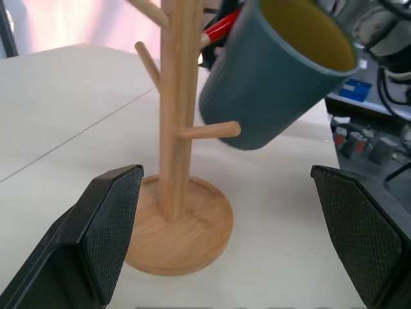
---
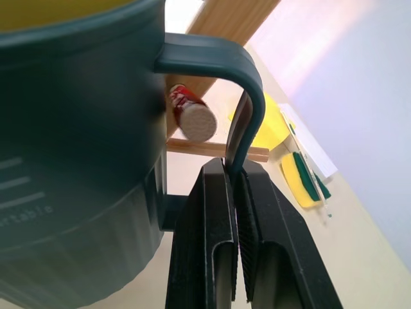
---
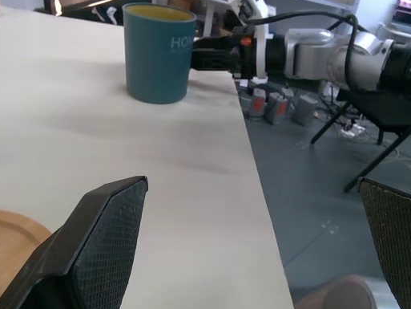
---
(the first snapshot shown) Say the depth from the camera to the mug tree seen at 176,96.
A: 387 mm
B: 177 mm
B
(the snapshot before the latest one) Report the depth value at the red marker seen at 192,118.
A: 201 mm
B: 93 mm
B
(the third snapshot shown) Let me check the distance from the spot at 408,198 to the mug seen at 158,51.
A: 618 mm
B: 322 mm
B
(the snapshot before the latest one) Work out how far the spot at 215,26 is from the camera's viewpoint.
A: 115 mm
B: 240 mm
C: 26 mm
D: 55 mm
A
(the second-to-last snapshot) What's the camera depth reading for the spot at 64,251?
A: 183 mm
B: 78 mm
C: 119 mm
B
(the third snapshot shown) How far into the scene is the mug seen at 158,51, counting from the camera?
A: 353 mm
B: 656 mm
A
